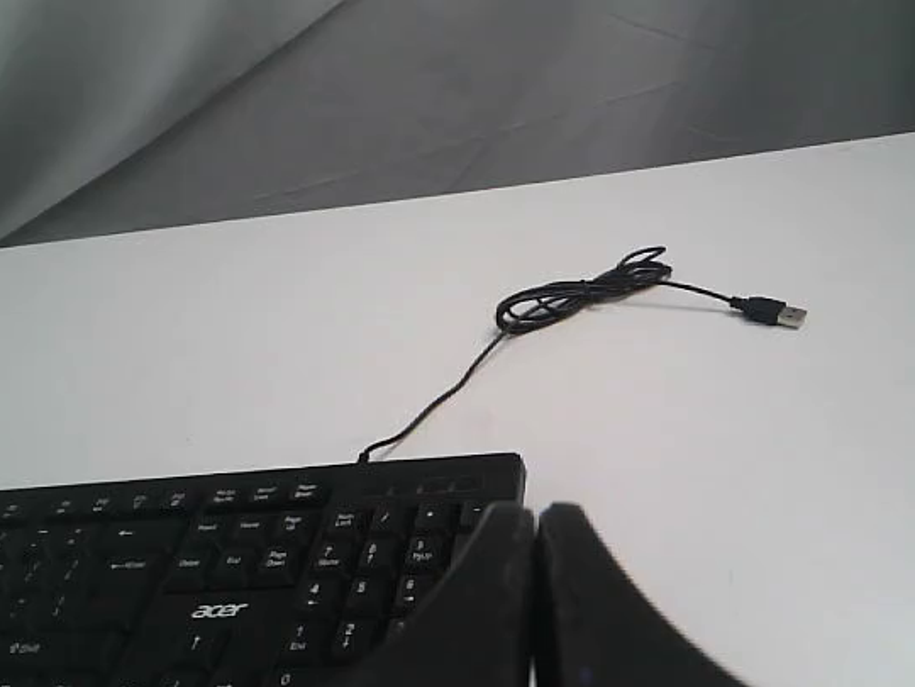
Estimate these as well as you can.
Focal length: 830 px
how far is the keyboard @ (219,584) off the gripper centerline, left or right (mm)? Use a full sentence.
Compared with the fingertips, the keyboard @ (219,584) sits off to the side by 123 mm left.

Is the gripper going to be short of the keyboard @ (219,584) even after moving 300 mm in the direction it points? Write 1 for yes and 0 for no.
0

